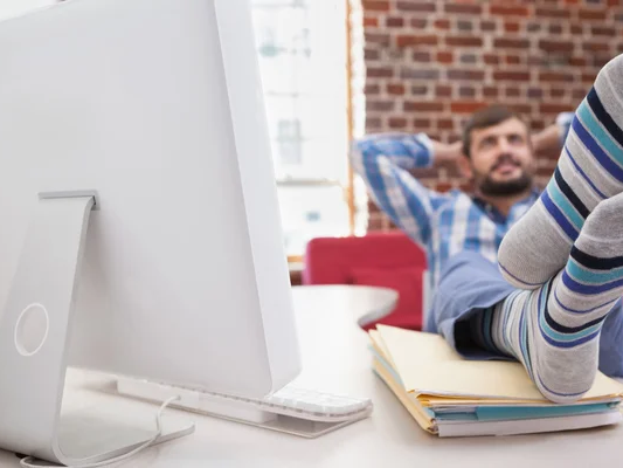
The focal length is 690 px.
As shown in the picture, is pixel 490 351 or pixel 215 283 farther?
pixel 490 351

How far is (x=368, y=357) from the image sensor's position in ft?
3.49

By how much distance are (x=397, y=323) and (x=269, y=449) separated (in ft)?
7.34

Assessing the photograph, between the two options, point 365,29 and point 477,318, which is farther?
point 365,29

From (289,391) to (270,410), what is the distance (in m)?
0.06

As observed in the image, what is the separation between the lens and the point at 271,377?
1.91 feet

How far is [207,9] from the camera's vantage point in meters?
0.54

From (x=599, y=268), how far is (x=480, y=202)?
64.7 inches

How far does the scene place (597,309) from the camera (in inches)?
25.4

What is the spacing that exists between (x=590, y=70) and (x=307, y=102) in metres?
1.55

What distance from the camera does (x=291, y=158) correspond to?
365 cm

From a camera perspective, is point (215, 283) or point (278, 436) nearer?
point (215, 283)

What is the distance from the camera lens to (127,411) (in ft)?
2.64

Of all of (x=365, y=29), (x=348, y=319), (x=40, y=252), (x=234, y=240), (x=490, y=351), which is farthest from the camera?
(x=365, y=29)

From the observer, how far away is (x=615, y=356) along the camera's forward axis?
92 cm

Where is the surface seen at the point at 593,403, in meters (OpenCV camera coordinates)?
(0.29, 0.18, 0.71)

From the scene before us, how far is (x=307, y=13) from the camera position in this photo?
11.9ft

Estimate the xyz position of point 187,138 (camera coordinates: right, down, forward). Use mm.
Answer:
(-103, -79, 574)

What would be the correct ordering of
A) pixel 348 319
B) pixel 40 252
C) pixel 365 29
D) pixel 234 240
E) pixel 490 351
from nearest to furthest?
pixel 234 240
pixel 40 252
pixel 490 351
pixel 348 319
pixel 365 29

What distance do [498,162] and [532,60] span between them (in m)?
1.77

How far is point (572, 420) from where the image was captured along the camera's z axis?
70 cm

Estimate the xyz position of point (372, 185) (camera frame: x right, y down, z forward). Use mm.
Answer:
(205, -163, 2323)

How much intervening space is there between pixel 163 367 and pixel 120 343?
6 centimetres
